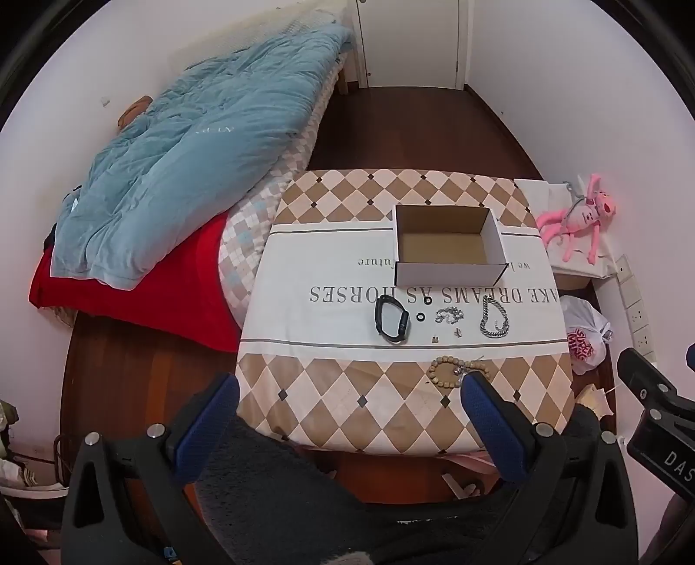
For the blue quilt at (x=195, y=152) versus the spot at (x=535, y=322), closer to the camera is the spot at (x=535, y=322).
The depth gap between the spot at (x=482, y=273) and the farther red blanket at (x=143, y=295) is 0.16 m.
A straight line from the blue quilt at (x=195, y=152) to the red blanket at (x=143, y=295) would be 0.38 m long.
Going straight from the spot at (x=488, y=323) to the spot at (x=482, y=273) covers 0.08 m.
Behind the spot at (x=522, y=350), at a greater camera distance, sits the bed at (x=269, y=208), by 0.19 m.
From the viewpoint of this photo, the spot at (x=258, y=94) is 0.55 m away.
Between the spot at (x=488, y=323) and the spot at (x=500, y=216), the greater distance from the camera belongs to the spot at (x=500, y=216).
